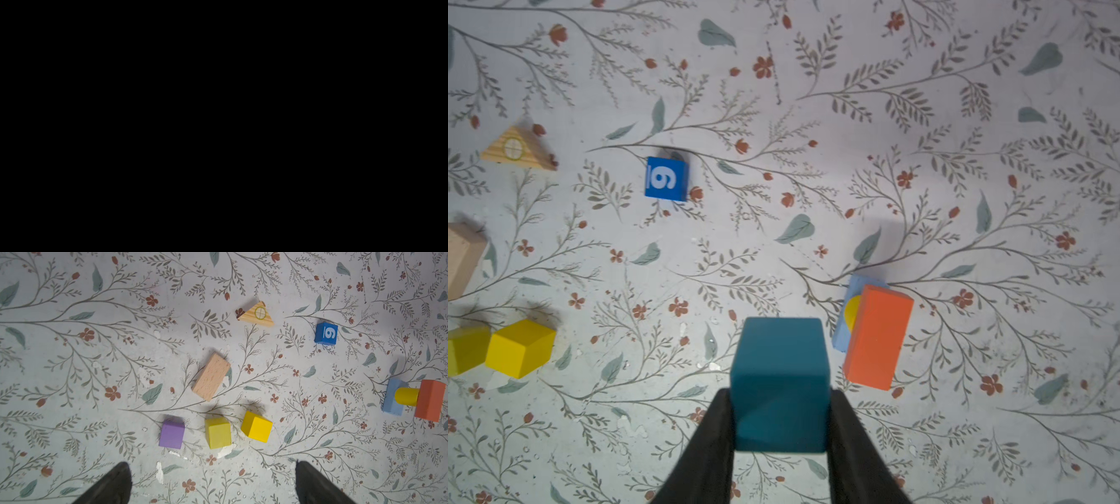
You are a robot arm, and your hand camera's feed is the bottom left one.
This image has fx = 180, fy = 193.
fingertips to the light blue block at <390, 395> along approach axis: 209 mm
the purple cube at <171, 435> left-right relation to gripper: left
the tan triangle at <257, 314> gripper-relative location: right by 65 mm, up by 43 mm, forward by 205 mm
